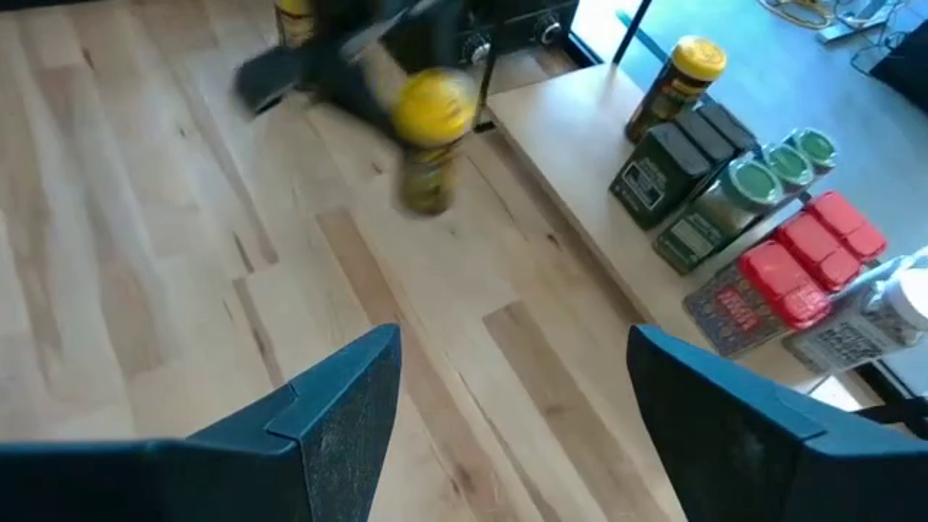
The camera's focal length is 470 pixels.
### I want to add a text label beside the green lid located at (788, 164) on its side facing the gripper. Should it go to the right or left of the green lid?
left

### Which word, right or left, makes 'the green-lidded jar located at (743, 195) is not to the ___ of the gripper' true from the camera's view?
left

### If a crop mistakenly cut the green-lidded jar out of the photo, which half was removed, right or left?
right

